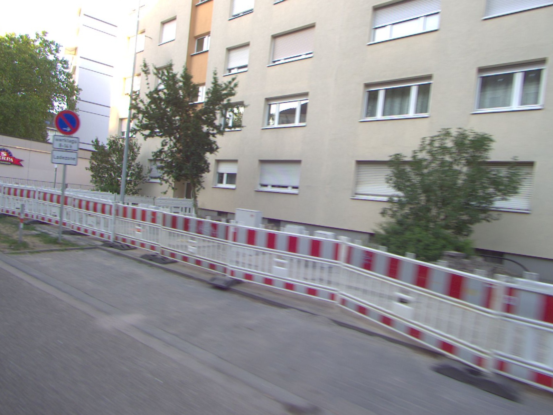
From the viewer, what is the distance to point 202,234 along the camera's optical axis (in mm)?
6571

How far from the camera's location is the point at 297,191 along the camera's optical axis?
1461cm

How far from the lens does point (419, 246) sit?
314 inches

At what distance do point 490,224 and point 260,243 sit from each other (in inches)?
304

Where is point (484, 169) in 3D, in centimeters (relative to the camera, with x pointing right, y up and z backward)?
(627, 111, -1005)

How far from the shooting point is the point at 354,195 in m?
12.8

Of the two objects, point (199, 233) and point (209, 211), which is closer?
point (199, 233)

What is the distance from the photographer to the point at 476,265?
7.58 metres

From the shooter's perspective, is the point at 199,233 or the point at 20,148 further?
the point at 20,148

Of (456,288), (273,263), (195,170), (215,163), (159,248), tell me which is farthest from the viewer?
(215,163)

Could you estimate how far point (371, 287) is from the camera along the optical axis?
6989 mm

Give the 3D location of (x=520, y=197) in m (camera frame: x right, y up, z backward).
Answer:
(6.98, 0.26, -9.46)

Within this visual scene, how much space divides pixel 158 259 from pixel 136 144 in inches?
694

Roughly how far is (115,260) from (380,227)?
6.84m

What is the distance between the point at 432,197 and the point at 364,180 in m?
4.62

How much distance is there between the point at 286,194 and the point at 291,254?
9326 millimetres

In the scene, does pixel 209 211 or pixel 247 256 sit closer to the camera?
pixel 247 256

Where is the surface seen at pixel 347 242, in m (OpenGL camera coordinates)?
(2.38, -1.13, -11.25)

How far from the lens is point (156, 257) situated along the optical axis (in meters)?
7.48

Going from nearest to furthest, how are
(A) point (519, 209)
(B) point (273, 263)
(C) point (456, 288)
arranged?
(C) point (456, 288) < (B) point (273, 263) < (A) point (519, 209)

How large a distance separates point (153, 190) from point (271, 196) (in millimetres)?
9512

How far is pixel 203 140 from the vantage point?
1282 centimetres

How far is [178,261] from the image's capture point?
6975 mm
